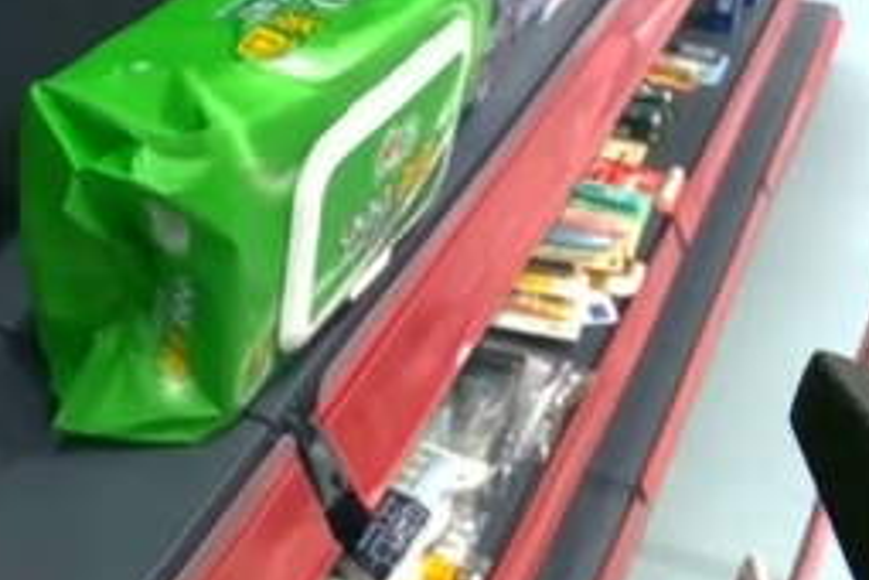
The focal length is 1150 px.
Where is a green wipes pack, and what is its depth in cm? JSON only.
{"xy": [236, 145], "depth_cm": 27.7}
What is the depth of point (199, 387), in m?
0.330
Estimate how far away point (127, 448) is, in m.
0.341
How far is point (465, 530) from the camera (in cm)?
79.2
